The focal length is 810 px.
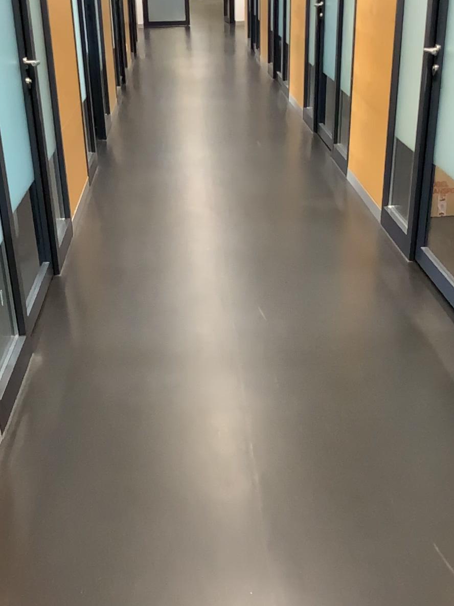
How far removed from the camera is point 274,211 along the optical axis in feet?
16.4

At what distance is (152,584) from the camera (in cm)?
205

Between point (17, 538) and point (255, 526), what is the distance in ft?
2.19

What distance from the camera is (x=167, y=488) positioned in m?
2.44

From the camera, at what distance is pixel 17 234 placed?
3.31 m

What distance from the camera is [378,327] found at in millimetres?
3489

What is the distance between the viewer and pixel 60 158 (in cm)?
457

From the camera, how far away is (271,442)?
8.74ft

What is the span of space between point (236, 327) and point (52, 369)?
819mm

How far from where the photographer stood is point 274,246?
14.6ft

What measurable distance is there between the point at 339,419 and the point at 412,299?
116cm

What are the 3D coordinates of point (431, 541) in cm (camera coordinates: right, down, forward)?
(56, 65, 219)

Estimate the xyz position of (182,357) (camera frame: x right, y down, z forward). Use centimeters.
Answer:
(-18, 22, 326)

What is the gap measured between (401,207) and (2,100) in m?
2.53

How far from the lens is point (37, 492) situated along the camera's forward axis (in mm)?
2428

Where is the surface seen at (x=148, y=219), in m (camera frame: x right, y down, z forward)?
(-0.47, -0.50, 4.89)
